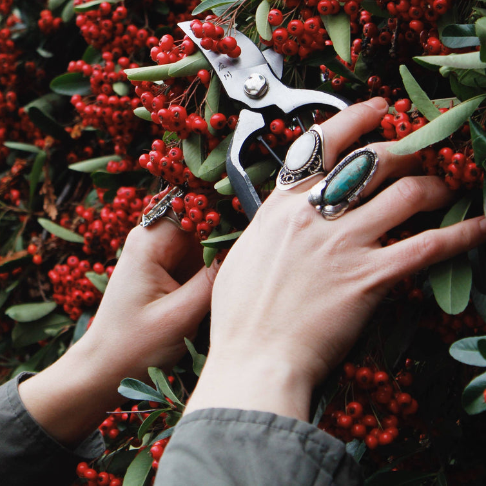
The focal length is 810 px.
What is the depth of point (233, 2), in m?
0.449
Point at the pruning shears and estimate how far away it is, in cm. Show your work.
Location: (257, 99)
Opposite edges: (245, 36), (253, 216)
Apparent size = √((253 − 245)² + (216 − 36)²) = 180 px
True size ≈ 9.5 cm
Distance = focal length × true size ÷ apparent size = 810 × 9.5 ÷ 180 = 42.8 cm
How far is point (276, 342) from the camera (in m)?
0.369
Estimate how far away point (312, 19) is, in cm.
42.0
